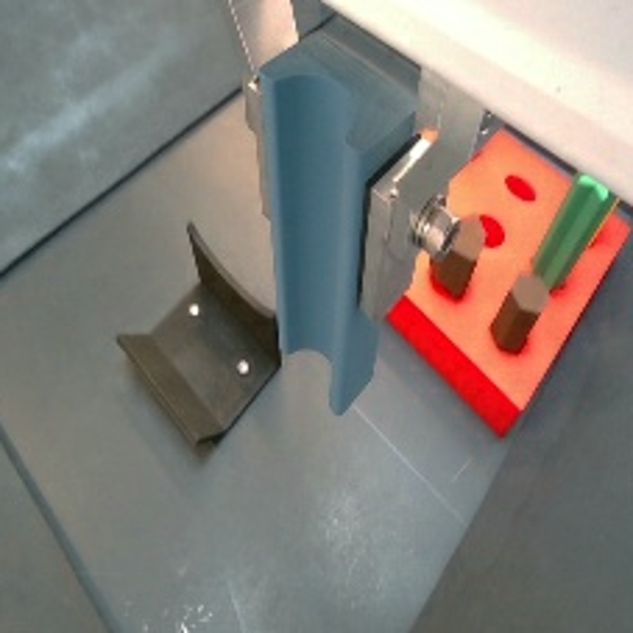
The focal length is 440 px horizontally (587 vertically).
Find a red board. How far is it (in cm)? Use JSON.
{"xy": [514, 191], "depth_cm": 50.3}
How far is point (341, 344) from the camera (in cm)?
14.9
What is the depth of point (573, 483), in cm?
34.4
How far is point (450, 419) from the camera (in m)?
0.427
